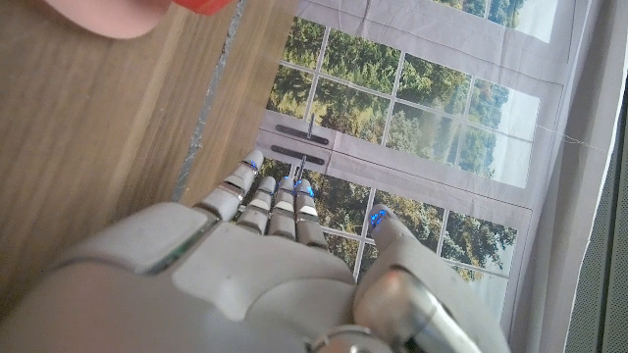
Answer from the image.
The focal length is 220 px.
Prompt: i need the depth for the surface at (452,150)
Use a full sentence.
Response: In this image, the depth of the surface at (452,150) is roughly 55.7 centimetres.

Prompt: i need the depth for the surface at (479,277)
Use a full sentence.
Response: In this image, the depth of the surface at (479,277) is roughly 55.4 centimetres.

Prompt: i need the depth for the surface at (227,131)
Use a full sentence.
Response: In this image, the depth of the surface at (227,131) is roughly 31.1 centimetres.

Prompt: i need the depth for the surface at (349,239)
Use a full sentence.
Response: In this image, the depth of the surface at (349,239) is roughly 51.6 centimetres.

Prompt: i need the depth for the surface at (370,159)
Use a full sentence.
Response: In this image, the depth of the surface at (370,159) is roughly 53.2 centimetres.

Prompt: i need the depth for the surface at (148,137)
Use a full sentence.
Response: In this image, the depth of the surface at (148,137) is roughly 16.1 centimetres.

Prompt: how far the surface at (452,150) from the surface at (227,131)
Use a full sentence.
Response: The segment joining the surface at (452,150) and the surface at (227,131) has a length of 53.1 centimetres.

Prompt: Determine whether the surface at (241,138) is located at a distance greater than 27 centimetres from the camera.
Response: yes

